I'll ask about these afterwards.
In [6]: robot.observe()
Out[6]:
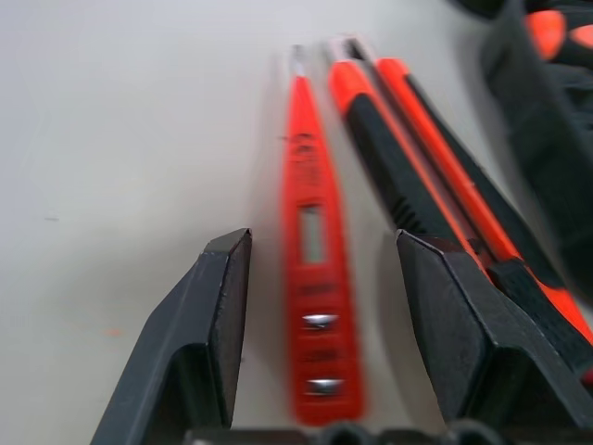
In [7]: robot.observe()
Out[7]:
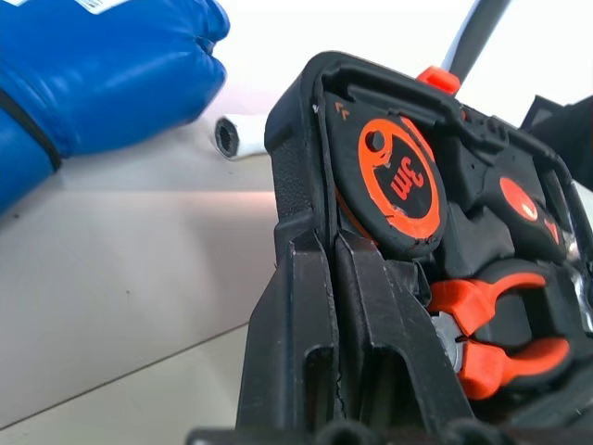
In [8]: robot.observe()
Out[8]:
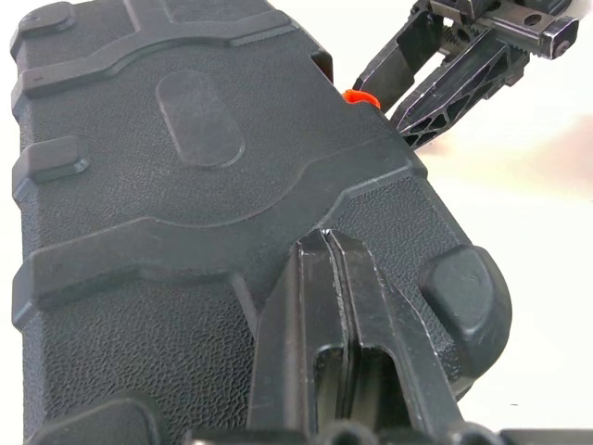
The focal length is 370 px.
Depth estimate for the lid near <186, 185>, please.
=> Approx. 12.2 cm
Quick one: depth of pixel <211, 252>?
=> Approx. 10.9 cm
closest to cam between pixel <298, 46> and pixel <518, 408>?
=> Pixel <518, 408>
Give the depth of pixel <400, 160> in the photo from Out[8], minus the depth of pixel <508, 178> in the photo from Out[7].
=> -4.0 cm
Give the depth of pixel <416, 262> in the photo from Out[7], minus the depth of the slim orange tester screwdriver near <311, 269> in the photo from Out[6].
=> 3.4 cm
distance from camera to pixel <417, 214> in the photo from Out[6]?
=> Approx. 9.9 cm
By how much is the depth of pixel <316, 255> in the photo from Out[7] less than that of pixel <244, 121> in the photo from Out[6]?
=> 4.2 cm
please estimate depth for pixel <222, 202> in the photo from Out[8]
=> Approx. 11.9 cm
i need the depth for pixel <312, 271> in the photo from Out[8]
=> Approx. 7.8 cm
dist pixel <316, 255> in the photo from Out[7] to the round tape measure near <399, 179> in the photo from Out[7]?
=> Approx. 5.8 cm
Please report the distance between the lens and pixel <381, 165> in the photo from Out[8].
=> Approx. 13.1 cm
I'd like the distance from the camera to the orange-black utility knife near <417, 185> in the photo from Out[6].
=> Approx. 10.3 cm
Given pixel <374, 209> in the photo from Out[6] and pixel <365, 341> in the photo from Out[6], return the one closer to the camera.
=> Pixel <365, 341> in the photo from Out[6]
